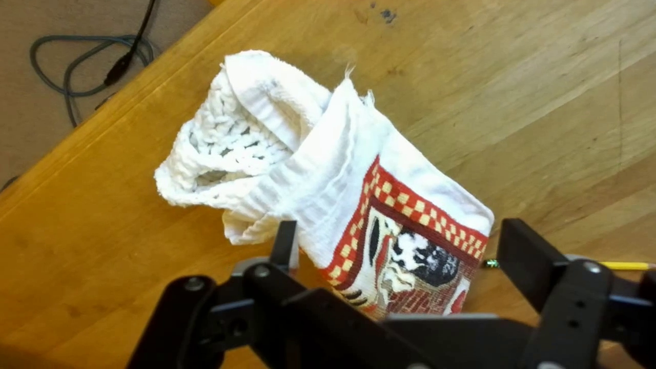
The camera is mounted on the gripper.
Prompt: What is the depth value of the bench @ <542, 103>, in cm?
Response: I'd estimate 27.7cm.

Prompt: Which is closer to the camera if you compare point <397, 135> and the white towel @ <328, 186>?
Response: I'd say the white towel @ <328, 186>.

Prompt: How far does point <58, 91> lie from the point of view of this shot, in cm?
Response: It's 99.6cm away.

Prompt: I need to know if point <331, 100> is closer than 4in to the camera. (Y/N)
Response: N

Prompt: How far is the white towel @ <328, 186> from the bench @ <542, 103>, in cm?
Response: Around 17.8cm.

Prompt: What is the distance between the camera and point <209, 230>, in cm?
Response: The depth is 31.8cm.

